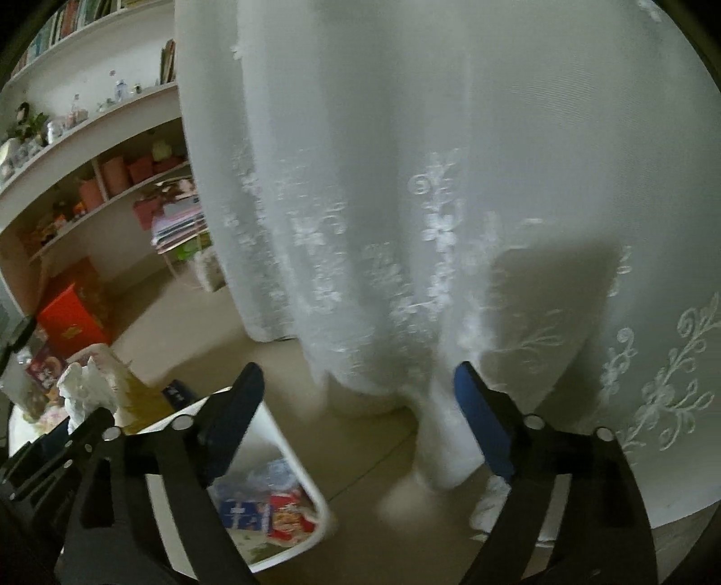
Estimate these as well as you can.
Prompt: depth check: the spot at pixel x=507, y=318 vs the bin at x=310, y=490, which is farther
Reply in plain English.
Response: Looking at the spot at pixel x=507, y=318 and the bin at x=310, y=490, the one further back is the bin at x=310, y=490.

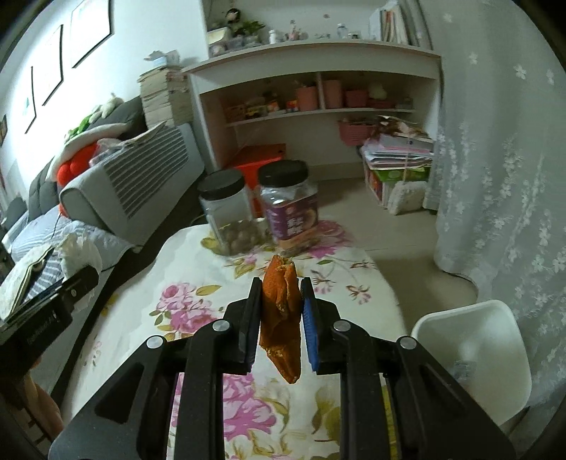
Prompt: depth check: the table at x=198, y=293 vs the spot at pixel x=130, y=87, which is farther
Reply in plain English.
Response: Looking at the table at x=198, y=293 and the spot at pixel x=130, y=87, the one further back is the spot at pixel x=130, y=87.

